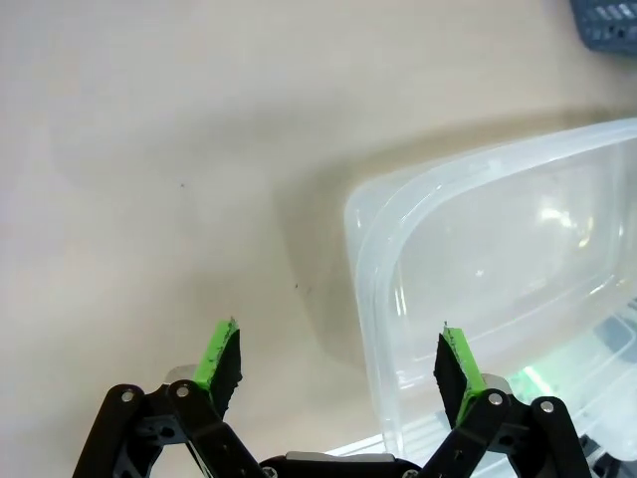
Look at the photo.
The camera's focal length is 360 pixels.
### Given point [215, 22] and point [52, 462], return the one closer to the camera. Reply in plain English.
Point [215, 22] is closer to the camera.

### camera to point [509, 102] distance pls
Reply in plain English.
I'd estimate 8.0 inches.

### camera to point [452, 291] distance pls
Reply in plain English.
About 9.3 inches from the camera.

